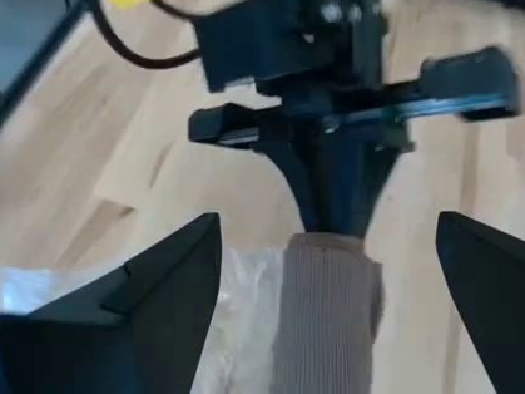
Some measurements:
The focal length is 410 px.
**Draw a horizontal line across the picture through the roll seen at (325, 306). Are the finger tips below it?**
No.

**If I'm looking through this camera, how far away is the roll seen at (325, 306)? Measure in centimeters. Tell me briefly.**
It's roughly 18.7 cm from the lens.

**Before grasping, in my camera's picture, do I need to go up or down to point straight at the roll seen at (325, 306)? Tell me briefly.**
Move the hand down.

